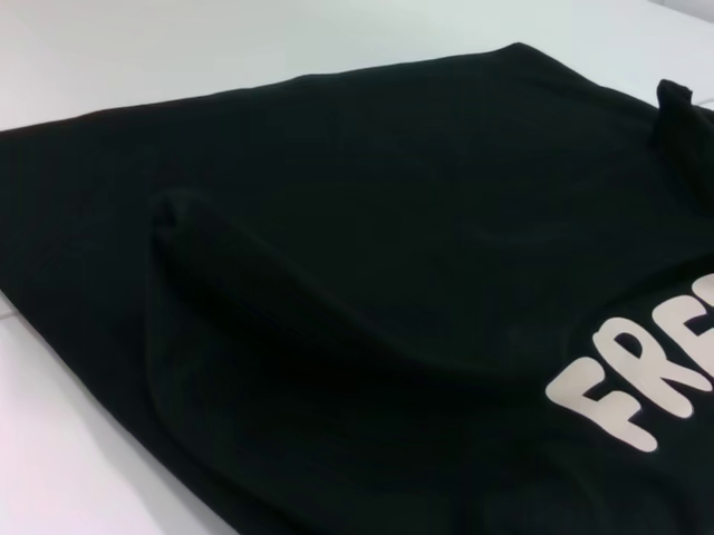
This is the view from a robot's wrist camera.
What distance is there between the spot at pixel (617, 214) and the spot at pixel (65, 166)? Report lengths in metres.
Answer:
Approx. 0.323m
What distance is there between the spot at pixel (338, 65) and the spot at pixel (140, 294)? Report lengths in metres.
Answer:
Approx. 0.325m
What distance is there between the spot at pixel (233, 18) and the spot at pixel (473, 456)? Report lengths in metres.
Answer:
Approx. 0.497m
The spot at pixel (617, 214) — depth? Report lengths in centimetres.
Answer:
Approx. 41.2cm
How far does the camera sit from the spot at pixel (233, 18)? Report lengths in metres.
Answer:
Approx. 0.619m
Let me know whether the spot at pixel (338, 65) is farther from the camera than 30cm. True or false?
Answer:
True
